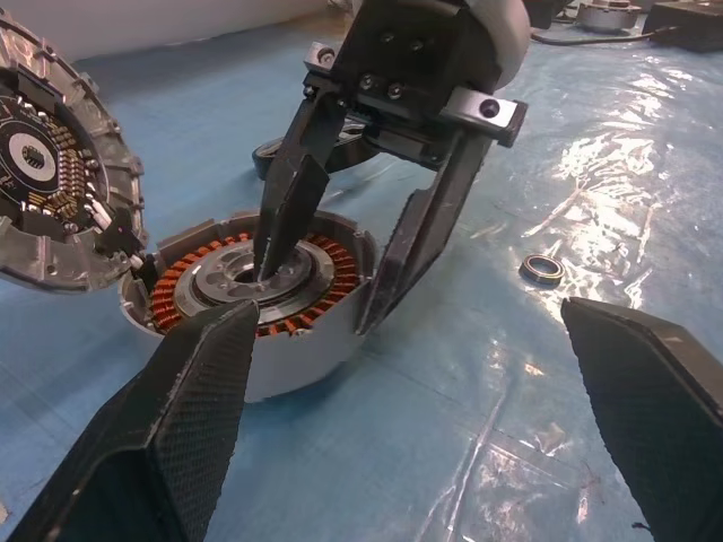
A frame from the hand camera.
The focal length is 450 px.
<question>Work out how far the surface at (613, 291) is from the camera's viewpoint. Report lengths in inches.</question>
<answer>about 8.1 inches</answer>
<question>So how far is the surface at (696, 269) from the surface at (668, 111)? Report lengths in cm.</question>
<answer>about 25.7 centimeters</answer>
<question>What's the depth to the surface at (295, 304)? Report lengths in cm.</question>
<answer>about 14.7 centimeters</answer>
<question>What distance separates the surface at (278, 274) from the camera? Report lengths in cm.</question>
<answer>about 15.7 centimeters</answer>
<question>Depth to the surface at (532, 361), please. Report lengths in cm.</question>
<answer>about 17.2 centimeters</answer>
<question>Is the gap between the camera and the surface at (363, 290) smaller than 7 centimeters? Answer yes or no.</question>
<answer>no</answer>
